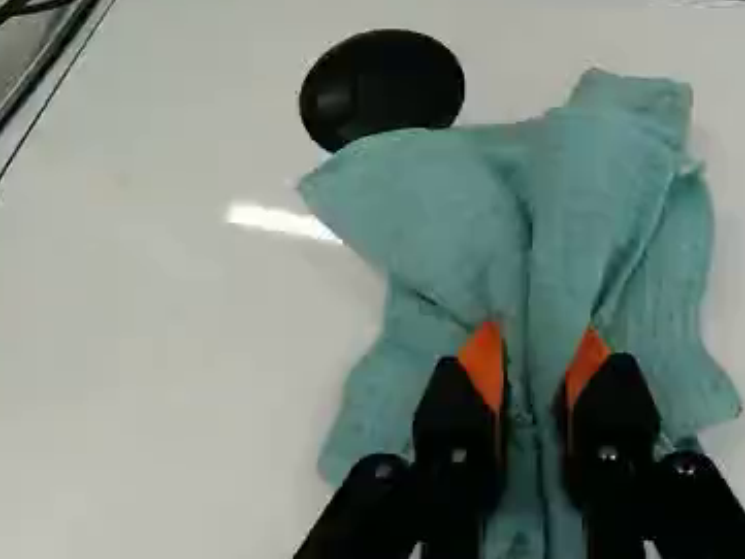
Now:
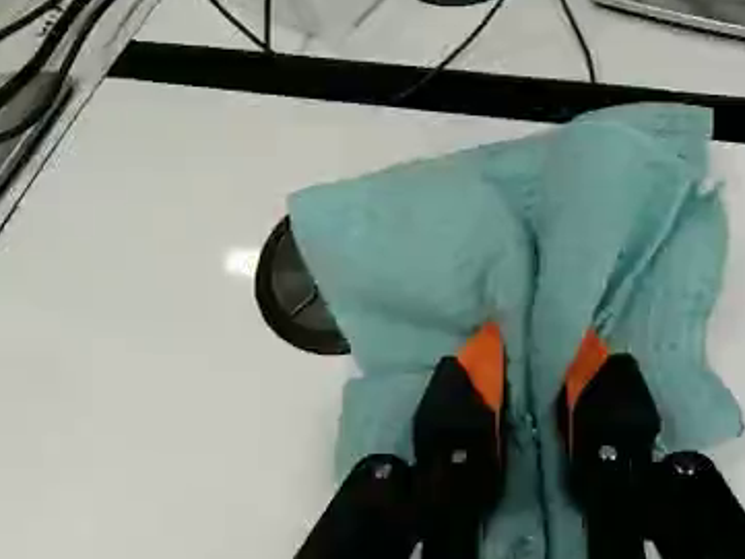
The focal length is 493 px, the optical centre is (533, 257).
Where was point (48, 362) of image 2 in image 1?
[127, 168]
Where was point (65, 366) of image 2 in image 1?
[142, 170]
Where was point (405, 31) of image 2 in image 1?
out of view
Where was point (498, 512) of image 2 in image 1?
moved
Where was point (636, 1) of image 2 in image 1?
out of view
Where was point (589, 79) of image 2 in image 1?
out of view
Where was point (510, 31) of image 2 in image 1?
out of view
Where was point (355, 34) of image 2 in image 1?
out of view
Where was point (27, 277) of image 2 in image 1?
[101, 105]
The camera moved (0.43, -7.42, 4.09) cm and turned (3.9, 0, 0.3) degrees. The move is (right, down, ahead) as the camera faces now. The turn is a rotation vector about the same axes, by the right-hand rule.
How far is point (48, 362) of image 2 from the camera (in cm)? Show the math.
Same point in image 1: (127, 168)
Lens distortion: too large to triangulate
Depth by eye ≈ 21.3 cm
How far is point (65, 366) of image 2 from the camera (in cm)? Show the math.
Same point in image 1: (142, 170)
Lens distortion: too large to triangulate
Depth by eye ≈ 21.2 cm
